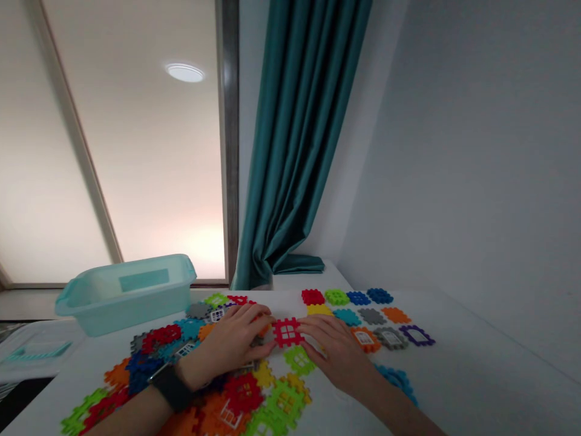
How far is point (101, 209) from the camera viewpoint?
100.3 centimetres

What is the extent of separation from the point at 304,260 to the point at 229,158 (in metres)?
0.917

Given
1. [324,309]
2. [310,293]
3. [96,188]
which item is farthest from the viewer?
[96,188]

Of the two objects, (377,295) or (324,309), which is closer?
(324,309)

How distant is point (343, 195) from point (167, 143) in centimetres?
126.7

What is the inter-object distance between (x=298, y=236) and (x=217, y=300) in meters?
0.600

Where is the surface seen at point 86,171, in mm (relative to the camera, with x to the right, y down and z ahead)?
(-1086, -332, 881)

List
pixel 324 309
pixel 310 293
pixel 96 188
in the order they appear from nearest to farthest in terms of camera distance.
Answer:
pixel 324 309
pixel 310 293
pixel 96 188

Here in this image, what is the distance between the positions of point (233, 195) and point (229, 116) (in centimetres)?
49.5

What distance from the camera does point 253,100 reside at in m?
0.845

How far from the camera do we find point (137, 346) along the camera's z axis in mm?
343

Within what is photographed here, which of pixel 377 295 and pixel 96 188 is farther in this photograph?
pixel 96 188

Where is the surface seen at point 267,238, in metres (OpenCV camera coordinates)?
(-0.130, 0.150, 1.026)

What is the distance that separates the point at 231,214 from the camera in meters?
1.078

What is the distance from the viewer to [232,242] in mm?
1158

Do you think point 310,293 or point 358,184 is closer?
point 310,293

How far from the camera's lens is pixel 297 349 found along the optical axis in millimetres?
393

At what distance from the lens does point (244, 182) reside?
100.0 centimetres

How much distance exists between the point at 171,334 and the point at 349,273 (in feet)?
3.766

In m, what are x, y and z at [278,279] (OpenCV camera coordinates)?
(-0.068, 0.444, 1.034)

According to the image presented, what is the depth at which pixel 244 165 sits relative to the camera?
95.9 centimetres

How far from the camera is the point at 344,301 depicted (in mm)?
533

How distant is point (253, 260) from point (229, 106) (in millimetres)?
1043
